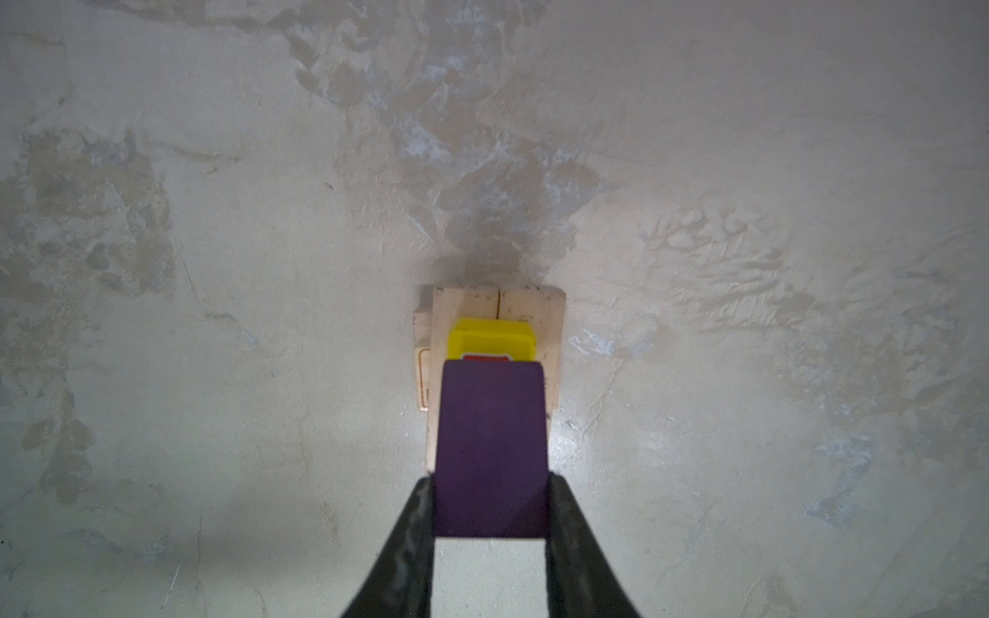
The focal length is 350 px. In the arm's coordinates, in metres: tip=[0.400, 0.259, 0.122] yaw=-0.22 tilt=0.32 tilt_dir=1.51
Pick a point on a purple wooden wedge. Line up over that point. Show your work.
Purple wooden wedge: at (490, 417)
Where the gripper would land: (484, 502)
Gap right in the image: about 0.001 m
Gap up in the image: about 0.021 m
Image right, in the arm's axes = (cos(yaw), sin(yaw)) = (cos(-0.22), sin(-0.22)) = (0.976, -0.218)
Image up, in the arm's axes = (-sin(yaw), cos(yaw)) = (0.218, 0.976)
Move = gap right * image right + gap up * image up = 0.001 * (0.976, -0.218) + 0.021 * (0.218, 0.976) = (0.006, 0.020) m
Target = tip + move = (0.400, 0.259) + (0.006, 0.020) = (0.406, 0.279) m
Length of the move = sqrt(0.006^2 + 0.020^2) = 0.021 m
Lined up before the move (within 0.02 m)? 0.021 >= 0.02, so no
